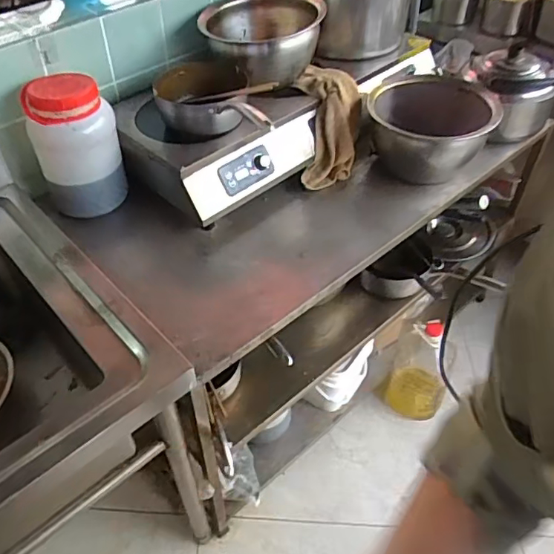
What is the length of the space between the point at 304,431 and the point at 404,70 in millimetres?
980

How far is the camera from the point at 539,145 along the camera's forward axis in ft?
4.64

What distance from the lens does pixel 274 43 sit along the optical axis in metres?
1.08

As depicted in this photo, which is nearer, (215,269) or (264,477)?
(215,269)

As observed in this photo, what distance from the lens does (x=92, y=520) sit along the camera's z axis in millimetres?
1370

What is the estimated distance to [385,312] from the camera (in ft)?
4.49

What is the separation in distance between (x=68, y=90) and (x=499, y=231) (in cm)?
116.7

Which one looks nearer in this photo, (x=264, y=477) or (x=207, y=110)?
(x=207, y=110)

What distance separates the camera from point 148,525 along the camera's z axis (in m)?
1.39

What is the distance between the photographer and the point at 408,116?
4.046 feet

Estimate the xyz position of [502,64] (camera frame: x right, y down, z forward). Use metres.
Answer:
(0.498, -0.473, 1.203)

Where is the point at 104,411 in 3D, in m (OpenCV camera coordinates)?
(-0.243, 0.189, 0.738)

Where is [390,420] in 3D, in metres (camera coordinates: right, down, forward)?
(0.324, 0.411, 1.567)

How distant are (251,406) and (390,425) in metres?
0.56

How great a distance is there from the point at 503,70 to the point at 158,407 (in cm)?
102.4

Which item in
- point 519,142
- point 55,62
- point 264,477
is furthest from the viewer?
point 264,477

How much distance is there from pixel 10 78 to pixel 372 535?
1.37 meters

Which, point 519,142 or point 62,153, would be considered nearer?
point 62,153

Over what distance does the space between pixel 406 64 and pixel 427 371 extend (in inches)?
31.66

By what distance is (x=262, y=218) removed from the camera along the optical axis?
3.809ft

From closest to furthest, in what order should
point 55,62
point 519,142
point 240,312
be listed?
point 240,312, point 55,62, point 519,142

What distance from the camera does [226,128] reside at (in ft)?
3.55

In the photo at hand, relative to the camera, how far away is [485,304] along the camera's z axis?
1.83 metres
